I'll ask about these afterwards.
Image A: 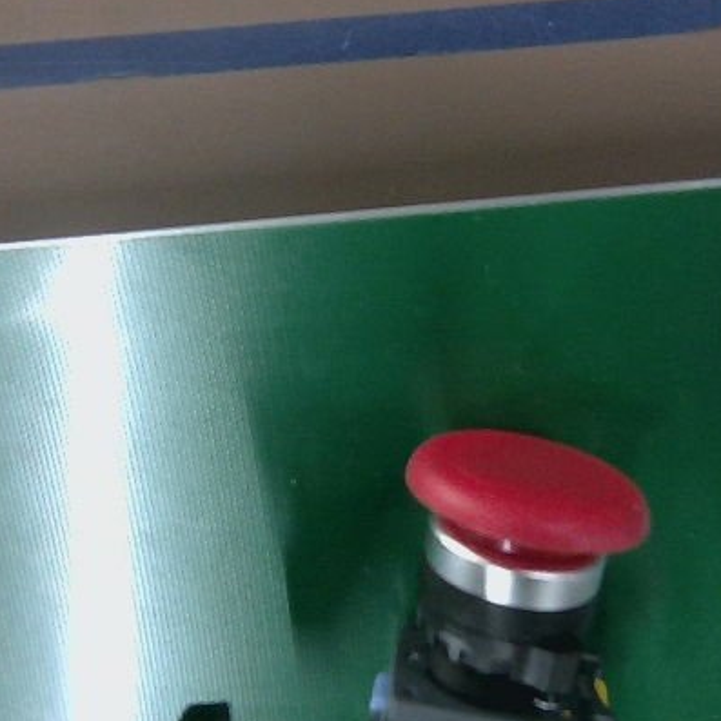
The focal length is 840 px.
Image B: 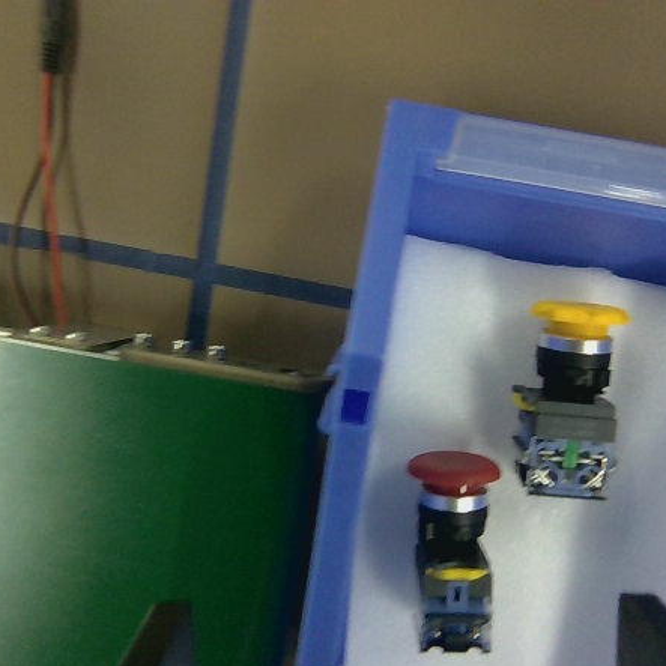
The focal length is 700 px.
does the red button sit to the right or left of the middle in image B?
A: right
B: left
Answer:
A
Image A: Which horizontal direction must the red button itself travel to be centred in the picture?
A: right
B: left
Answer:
B
